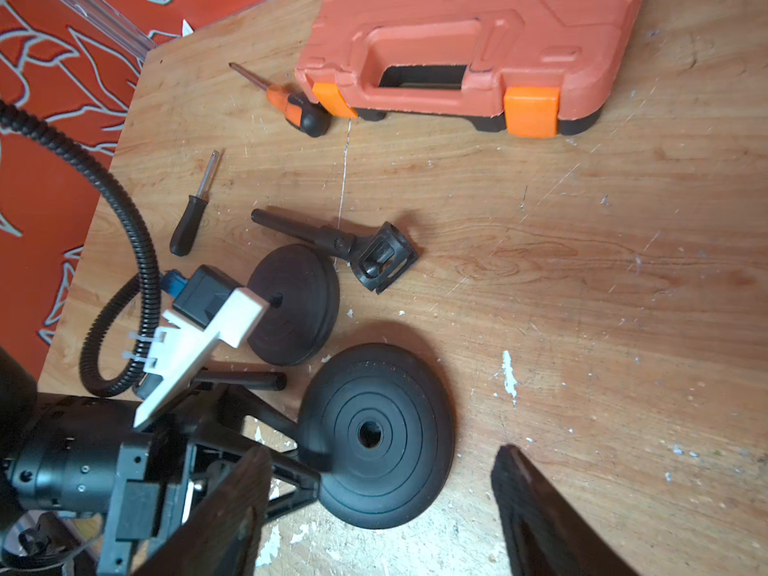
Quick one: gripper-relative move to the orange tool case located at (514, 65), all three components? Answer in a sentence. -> The gripper-frame move from the fingertips to the orange tool case is 8.1 cm to the right, 11.1 cm up and 18.0 cm forward.
